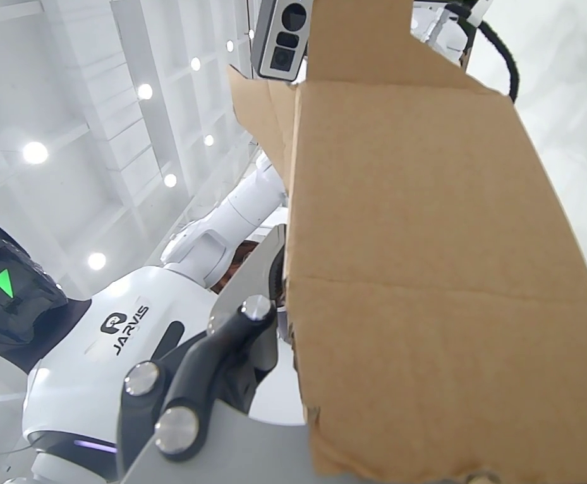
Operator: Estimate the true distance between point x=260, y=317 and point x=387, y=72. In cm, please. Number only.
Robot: 10
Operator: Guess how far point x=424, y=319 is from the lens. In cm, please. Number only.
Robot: 7
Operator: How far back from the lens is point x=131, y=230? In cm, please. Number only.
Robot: 477
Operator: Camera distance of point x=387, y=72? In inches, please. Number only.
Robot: 4
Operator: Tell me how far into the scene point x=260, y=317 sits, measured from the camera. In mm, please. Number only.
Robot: 83
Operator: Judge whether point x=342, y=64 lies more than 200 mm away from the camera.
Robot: no
